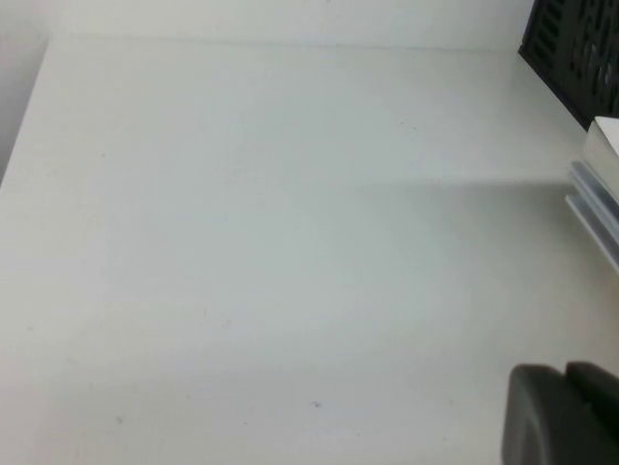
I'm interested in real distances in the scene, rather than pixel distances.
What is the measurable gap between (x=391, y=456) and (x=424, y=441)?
0.059ft

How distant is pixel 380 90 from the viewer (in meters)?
0.555

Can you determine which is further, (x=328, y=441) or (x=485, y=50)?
(x=485, y=50)

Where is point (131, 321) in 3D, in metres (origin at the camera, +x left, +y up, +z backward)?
(0.087, -0.044, -0.330)

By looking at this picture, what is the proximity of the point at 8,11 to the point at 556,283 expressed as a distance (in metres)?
0.458

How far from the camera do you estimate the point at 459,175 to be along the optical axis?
0.469m

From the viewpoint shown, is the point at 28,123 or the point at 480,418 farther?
the point at 28,123

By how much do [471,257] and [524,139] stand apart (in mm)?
162

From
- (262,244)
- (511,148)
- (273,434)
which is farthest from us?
(511,148)

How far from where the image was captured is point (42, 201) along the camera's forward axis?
15.55 inches

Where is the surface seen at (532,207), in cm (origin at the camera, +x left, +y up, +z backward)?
(-14.7, 1.6, -44.8)

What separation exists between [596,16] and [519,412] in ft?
1.642

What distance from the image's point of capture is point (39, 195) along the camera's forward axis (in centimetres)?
39.8

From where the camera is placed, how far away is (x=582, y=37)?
0.547 meters

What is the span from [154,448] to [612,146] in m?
0.244

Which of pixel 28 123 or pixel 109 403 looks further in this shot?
pixel 28 123

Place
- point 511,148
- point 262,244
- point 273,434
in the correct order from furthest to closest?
point 511,148, point 262,244, point 273,434

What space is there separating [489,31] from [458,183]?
23.4cm

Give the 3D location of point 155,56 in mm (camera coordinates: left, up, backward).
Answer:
(127, 146, -557)

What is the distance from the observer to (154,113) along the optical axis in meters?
0.487

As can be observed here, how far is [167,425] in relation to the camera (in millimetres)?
287

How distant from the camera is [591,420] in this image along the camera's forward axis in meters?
0.089

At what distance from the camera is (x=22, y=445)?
0.892 ft
